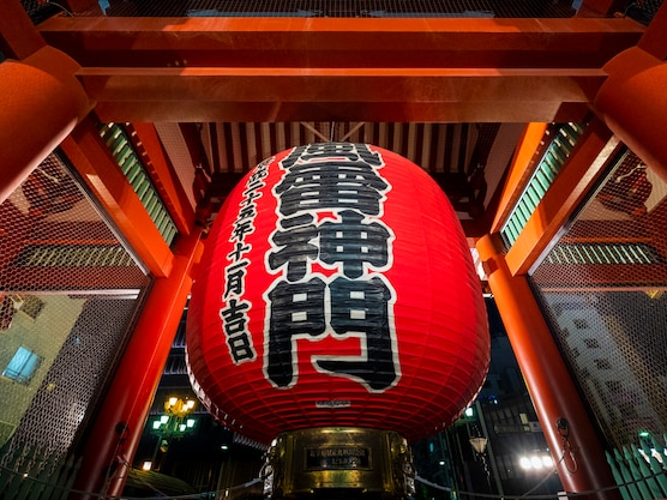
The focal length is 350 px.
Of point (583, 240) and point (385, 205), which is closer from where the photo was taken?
point (385, 205)

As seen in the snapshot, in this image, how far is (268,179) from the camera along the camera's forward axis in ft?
6.99

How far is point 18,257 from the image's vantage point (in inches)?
173

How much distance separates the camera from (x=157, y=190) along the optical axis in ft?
14.3

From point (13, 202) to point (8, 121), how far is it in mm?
2265

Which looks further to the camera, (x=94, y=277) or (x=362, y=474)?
(x=94, y=277)

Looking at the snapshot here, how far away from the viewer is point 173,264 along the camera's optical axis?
4544 mm

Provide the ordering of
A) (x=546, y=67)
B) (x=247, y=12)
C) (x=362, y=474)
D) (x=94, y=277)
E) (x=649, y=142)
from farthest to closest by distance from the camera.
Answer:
(x=94, y=277) > (x=247, y=12) > (x=546, y=67) > (x=649, y=142) > (x=362, y=474)

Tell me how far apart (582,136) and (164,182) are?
178 inches

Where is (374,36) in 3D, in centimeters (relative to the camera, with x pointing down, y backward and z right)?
(-177, -292, 34)

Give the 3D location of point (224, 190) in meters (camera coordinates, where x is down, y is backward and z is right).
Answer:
(-0.90, -5.33, -1.63)

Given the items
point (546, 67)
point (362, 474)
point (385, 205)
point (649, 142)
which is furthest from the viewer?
point (546, 67)

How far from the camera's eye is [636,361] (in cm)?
485

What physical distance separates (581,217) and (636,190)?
2.53 ft

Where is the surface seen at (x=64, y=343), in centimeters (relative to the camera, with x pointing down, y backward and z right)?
(122, -465, -350)

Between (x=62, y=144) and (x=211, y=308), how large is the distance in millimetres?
2351

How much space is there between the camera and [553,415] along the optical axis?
3472 millimetres

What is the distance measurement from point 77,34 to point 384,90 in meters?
2.53

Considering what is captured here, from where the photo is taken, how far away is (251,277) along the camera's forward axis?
1.60 meters

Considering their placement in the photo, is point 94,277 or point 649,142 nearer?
point 649,142

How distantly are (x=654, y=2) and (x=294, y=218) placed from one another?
3548mm

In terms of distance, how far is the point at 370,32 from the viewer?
2.93 m

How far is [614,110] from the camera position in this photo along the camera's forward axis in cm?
259
